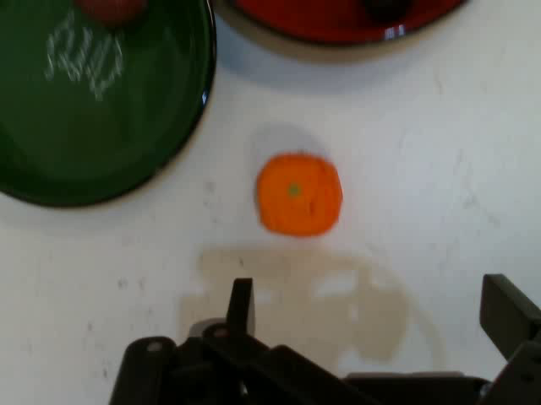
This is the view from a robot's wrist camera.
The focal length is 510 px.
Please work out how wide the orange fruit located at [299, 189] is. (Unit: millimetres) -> I'd say 58 millimetres.
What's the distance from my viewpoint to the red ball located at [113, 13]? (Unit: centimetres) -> 36.2 centimetres, roughly.
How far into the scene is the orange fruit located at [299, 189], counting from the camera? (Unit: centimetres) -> It's about 34.4 centimetres away.
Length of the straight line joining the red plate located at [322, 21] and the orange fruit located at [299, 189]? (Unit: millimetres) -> Around 123 millimetres, point to point.
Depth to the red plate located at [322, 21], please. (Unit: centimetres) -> The depth is 36.5 centimetres.
